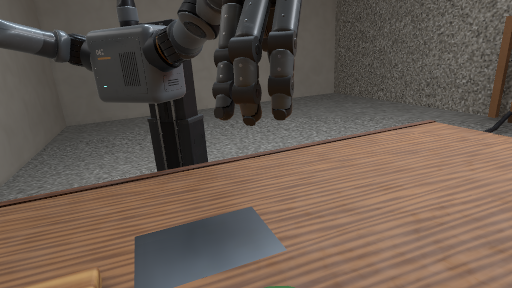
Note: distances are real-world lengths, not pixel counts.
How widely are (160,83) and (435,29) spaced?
19.647ft

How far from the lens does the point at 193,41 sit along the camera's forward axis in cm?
68.1

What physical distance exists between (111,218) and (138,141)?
424.1 centimetres

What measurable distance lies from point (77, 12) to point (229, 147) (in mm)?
4426

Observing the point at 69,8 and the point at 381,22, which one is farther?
the point at 381,22

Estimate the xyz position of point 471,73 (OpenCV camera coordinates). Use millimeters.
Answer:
(3655, -1196, 4826)

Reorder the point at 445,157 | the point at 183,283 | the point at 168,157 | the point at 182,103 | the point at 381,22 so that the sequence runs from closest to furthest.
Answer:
1. the point at 183,283
2. the point at 445,157
3. the point at 182,103
4. the point at 168,157
5. the point at 381,22

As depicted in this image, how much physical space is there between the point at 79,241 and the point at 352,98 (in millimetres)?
7345

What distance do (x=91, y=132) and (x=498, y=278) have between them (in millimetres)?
5988

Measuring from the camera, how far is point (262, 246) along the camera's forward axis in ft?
1.479

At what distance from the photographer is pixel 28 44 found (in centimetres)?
88.6

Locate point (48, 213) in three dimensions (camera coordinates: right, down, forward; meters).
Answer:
(-0.434, 0.145, 0.595)

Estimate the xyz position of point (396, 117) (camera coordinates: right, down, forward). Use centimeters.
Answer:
(246.2, -46.4, 498.6)

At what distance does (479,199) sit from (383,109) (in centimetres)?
562.1

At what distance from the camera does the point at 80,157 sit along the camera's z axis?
3888 millimetres

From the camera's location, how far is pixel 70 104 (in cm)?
593.6

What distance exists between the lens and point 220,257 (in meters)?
0.432

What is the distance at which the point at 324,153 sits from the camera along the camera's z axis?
2.762 ft

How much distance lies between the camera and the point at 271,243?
0.457 metres

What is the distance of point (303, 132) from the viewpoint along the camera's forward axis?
173.94 inches

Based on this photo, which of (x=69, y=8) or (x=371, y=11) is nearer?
(x=69, y=8)

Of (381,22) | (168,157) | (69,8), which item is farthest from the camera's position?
(381,22)

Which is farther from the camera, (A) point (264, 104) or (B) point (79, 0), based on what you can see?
(A) point (264, 104)
